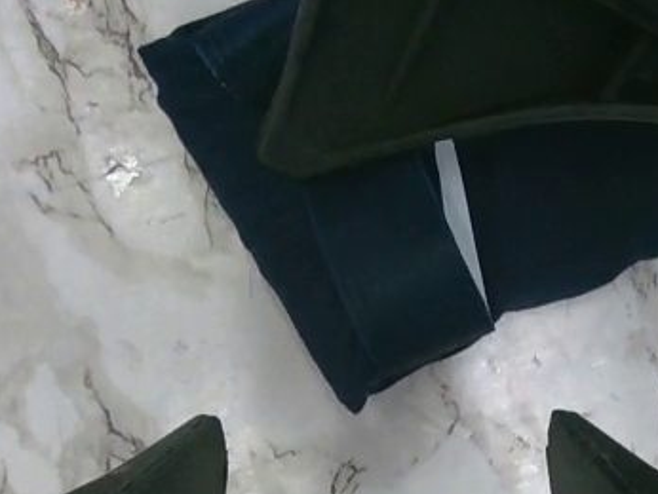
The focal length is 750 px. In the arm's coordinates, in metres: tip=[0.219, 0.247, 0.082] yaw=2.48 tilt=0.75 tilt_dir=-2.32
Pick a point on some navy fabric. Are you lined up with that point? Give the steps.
Navy fabric: pixel (571, 200)
Where the gripper would land if it went straight down: (376, 391)
Error right in the image: about 0.052 m
Error up in the image: about 0.048 m
Image right, in the arm's axes = (cos(yaw), sin(yaw)) = (cos(2.48), sin(2.48)) = (-0.789, 0.614)
Image up, in the arm's axes = (-sin(yaw), cos(yaw)) = (-0.614, -0.789)
Move = error right * image right + error up * image up = 0.052 * (-0.789, 0.614) + 0.048 * (-0.614, -0.789) = (-0.071, -0.006) m
New position = tip + move = (0.219, 0.247) + (-0.071, -0.006) = (0.148, 0.241) m
Distance to move = sqrt((-0.071)^2 + (-0.006)^2) = 0.071 m
Lined up (within 0.02 m)? 0.071 >= 0.02, so no
